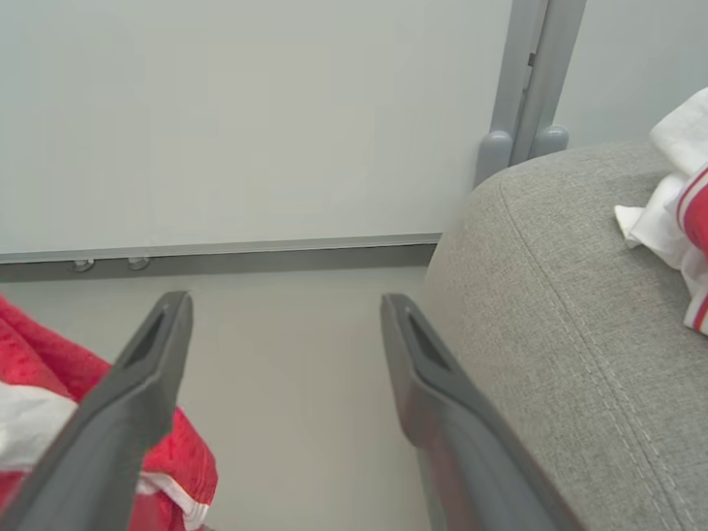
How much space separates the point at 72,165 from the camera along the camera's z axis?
24.97 inches

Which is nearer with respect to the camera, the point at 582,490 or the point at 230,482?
the point at 582,490

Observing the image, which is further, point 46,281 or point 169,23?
point 46,281

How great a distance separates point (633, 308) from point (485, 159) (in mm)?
434

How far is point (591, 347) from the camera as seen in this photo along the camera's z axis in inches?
10.80

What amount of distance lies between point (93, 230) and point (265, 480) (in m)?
0.48

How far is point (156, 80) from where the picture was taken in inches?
22.23

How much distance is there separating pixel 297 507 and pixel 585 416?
1.255ft

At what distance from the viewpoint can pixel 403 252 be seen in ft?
2.83

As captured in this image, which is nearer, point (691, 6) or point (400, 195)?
point (691, 6)

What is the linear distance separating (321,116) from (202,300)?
369 mm

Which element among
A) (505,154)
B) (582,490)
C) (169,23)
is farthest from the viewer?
(505,154)

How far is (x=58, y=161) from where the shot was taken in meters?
0.63

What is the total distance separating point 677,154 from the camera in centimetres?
30.5

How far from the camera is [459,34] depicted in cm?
55.6

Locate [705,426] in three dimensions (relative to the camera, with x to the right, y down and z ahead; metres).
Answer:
(0.149, 0.069, 0.226)

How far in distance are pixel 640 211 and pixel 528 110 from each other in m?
0.35

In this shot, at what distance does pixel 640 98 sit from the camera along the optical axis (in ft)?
1.96

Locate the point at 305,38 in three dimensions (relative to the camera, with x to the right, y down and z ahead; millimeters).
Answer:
(-55, -264, 545)

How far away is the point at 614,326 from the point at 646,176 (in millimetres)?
132

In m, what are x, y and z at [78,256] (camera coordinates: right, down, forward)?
(-0.477, -0.017, 0.758)

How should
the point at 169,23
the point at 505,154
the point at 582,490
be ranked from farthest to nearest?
the point at 505,154
the point at 169,23
the point at 582,490

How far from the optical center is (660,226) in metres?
0.28
